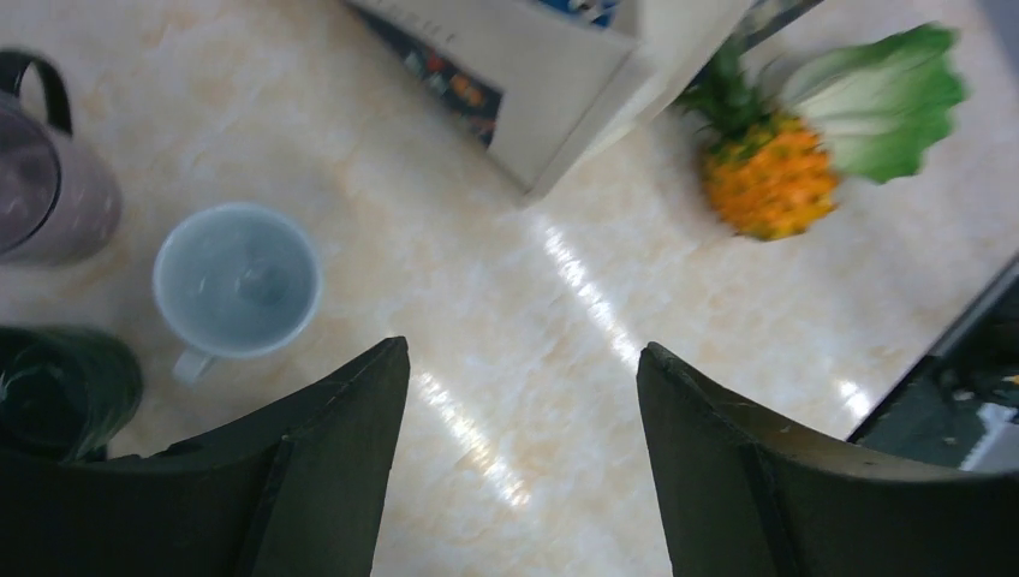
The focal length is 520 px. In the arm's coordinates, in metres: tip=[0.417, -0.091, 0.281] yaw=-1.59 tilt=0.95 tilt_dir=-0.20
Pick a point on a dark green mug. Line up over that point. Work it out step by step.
Dark green mug: pixel (43, 367)
Going straight down, the gripper lands at: (433, 333)
Offset right in the picture ~ -0.253 m
Offset up in the picture ~ -0.020 m
Picture right, in the arm's axes = (cos(yaw), sin(yaw)) = (cos(-1.59), sin(-1.59)) = (-0.019, -1.000)
Picture up, in the arm's axes = (-sin(yaw), cos(yaw)) = (1.000, -0.019)
Move = offset right * picture right + offset up * picture up = -0.253 * (-0.019, -1.000) + (-0.020) * (1.000, -0.019) = (-0.015, 0.253) m
New position = tip + move = (0.417, -0.091) + (-0.015, 0.253) = (0.402, 0.162) m
Distance to move = sqrt((-0.015)**2 + 0.253**2) = 0.253 m
Already lined up (within 0.02 m)? 0.253 >= 0.02, so no
